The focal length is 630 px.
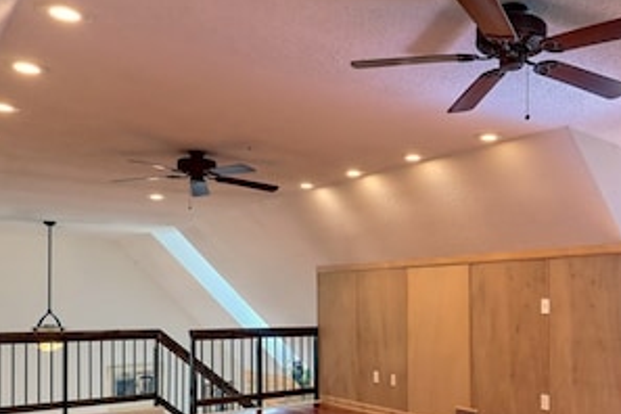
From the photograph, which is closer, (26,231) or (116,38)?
(116,38)

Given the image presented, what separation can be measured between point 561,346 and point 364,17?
3.38m

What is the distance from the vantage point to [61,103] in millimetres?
4374

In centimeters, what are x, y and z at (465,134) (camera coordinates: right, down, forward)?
(113, -52, 453)

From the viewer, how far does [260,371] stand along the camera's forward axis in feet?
23.8

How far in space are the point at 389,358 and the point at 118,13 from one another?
4858 mm

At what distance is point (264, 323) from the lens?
10.7 m

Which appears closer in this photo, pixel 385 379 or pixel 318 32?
pixel 318 32

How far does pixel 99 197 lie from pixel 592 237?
5426 mm

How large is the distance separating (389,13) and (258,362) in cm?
528

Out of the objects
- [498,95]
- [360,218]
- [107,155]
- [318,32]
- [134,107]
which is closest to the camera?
[318,32]

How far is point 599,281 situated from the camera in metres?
4.65

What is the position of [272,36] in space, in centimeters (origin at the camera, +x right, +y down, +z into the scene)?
(-14, -76, 313)

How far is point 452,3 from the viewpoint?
104 inches

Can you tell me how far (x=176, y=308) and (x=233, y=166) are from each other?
744 centimetres

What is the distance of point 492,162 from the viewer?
193 inches

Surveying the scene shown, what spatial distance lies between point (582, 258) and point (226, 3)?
11.2 ft

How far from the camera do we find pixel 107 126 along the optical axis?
15.9 feet

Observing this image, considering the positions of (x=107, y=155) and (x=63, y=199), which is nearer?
(x=107, y=155)

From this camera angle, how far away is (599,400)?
4489 millimetres

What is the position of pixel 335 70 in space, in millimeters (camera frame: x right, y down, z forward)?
(161, -701, 3479)

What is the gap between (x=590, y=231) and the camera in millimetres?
4688

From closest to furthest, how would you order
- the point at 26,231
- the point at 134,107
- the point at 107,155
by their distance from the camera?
the point at 134,107
the point at 107,155
the point at 26,231
